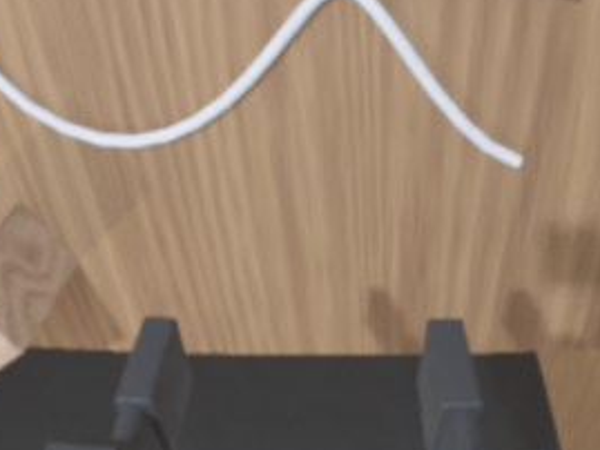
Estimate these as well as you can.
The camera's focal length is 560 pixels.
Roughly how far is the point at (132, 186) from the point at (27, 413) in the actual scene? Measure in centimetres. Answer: Close to 60.9 centimetres.
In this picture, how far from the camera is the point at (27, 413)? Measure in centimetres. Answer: 74.5 centimetres or so.
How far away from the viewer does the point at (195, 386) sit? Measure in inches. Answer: Its depth is about 30.3 inches.
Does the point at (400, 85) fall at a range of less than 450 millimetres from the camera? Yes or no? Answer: Yes.
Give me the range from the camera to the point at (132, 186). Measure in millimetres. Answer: 317 millimetres from the camera.
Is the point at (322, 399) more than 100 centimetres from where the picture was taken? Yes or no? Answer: No.
